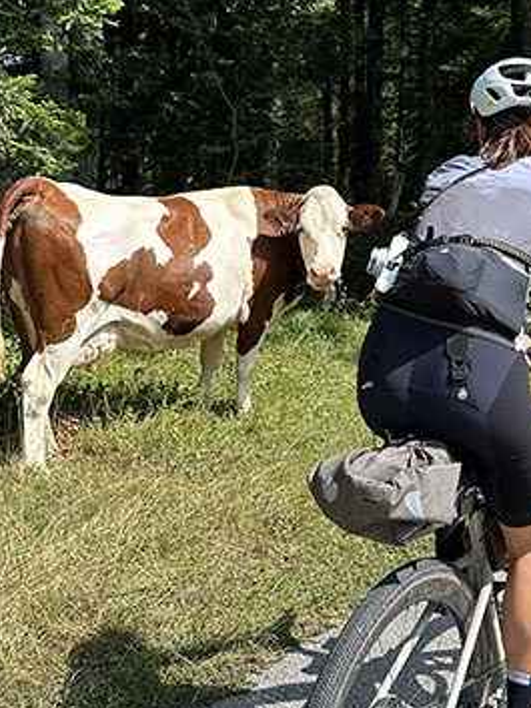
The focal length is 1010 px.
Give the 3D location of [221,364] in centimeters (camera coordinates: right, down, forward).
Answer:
(-30, 6, 712)

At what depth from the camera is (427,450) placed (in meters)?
2.41

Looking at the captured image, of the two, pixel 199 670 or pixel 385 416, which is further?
pixel 199 670

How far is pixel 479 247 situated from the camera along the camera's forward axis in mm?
2475

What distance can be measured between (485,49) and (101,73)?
8.98 metres

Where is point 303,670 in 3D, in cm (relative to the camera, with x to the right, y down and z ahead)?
(14, 111, 362)

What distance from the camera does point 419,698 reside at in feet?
8.07

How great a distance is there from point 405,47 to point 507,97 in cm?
2157

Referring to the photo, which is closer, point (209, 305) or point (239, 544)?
point (239, 544)

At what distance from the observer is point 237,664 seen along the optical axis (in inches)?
143

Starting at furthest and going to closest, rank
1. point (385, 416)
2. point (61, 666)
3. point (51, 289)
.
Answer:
point (51, 289) → point (61, 666) → point (385, 416)

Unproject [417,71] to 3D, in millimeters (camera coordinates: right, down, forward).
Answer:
(3311, -6153, 21432)

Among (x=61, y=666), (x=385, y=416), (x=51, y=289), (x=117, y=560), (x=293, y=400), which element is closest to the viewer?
(x=385, y=416)

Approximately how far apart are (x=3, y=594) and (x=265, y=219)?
3.06 metres

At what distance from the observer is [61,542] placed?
4.40 metres

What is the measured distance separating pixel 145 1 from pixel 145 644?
34.0 feet

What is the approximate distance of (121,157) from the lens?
13800mm

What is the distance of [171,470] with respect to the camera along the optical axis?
5.35m

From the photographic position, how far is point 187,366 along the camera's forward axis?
7497mm

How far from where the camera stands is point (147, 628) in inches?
150

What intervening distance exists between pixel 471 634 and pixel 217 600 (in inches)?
62.8

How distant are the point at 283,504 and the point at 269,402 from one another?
1.81 m

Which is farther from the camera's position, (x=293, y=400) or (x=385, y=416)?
(x=293, y=400)
